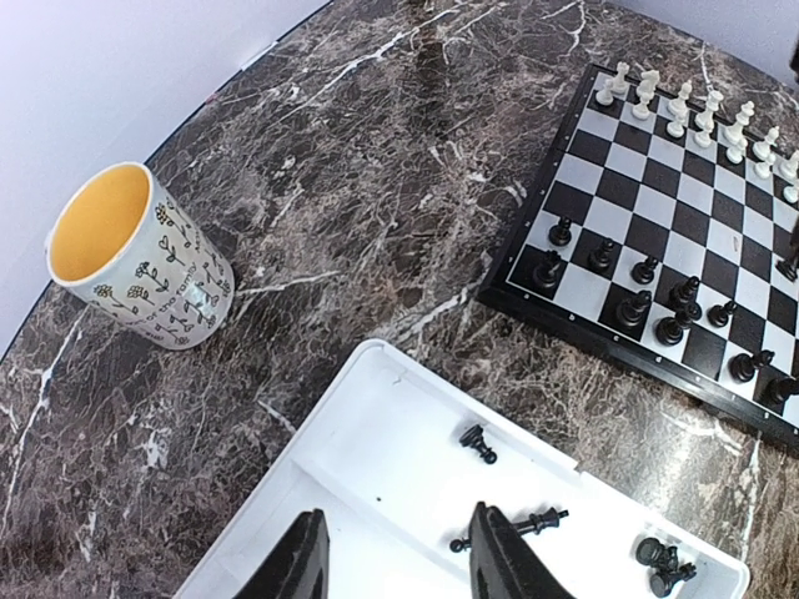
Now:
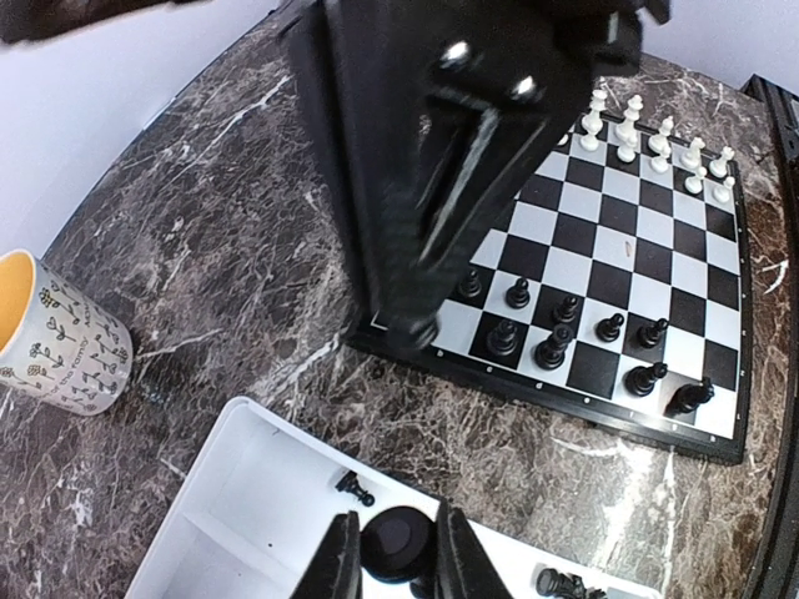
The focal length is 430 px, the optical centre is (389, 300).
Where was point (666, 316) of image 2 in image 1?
[765, 311]
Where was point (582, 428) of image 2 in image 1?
[687, 406]
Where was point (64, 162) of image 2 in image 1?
[158, 91]
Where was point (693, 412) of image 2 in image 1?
[782, 403]
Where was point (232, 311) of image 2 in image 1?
[352, 254]
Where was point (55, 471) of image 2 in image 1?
[127, 406]
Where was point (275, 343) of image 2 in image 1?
[398, 291]
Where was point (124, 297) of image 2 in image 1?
[224, 230]
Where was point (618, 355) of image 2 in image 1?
[725, 340]
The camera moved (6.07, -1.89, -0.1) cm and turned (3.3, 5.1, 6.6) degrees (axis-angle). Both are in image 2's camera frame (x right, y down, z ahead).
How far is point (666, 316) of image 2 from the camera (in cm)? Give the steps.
Match in image 1: (765, 311)
Lens distortion: too large to triangulate
Estimated depth ~ 24.9 cm
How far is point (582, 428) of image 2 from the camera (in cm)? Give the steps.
Match in image 1: (687, 406)
Lens distortion: too large to triangulate
Estimated depth ~ 24.2 cm
